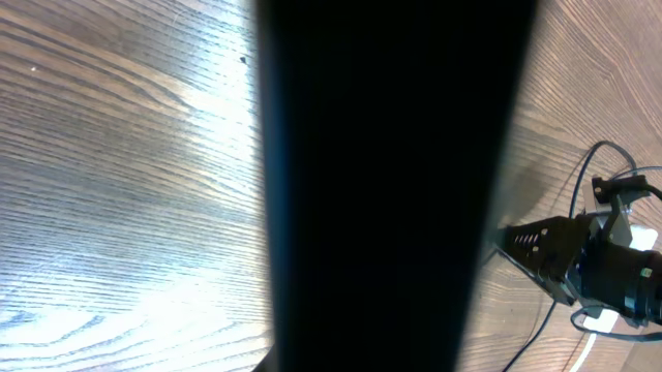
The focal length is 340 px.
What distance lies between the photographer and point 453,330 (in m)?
0.409

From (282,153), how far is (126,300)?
144 millimetres

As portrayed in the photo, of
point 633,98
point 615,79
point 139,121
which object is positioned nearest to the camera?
point 139,121

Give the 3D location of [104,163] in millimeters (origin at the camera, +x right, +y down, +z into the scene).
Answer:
(-133, -14, 195)

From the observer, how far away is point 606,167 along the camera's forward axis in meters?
0.480

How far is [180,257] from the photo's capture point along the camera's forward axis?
0.760ft

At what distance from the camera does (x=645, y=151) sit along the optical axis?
0.524 metres

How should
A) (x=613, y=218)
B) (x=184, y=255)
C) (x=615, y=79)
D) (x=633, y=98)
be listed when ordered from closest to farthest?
(x=184, y=255), (x=613, y=218), (x=615, y=79), (x=633, y=98)

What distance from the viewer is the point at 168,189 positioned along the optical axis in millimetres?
215

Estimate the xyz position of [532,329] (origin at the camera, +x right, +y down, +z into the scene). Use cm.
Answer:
(31.2, 22.1, 51.8)

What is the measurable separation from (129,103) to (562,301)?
0.411m

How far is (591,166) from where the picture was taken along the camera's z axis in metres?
0.460

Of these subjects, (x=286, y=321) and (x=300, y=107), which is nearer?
(x=300, y=107)

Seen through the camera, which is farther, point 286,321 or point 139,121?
point 286,321

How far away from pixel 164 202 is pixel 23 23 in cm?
11.3

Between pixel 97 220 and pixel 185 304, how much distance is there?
0.278 ft

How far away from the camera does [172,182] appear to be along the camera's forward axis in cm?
21.5

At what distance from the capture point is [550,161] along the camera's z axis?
0.409 m

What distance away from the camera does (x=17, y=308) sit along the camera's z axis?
19.6cm

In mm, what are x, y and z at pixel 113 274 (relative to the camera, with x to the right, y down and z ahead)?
(-141, 56, 215)

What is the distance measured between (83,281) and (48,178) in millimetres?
68

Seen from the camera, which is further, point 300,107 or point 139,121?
point 300,107

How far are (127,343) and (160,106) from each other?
0.542ft
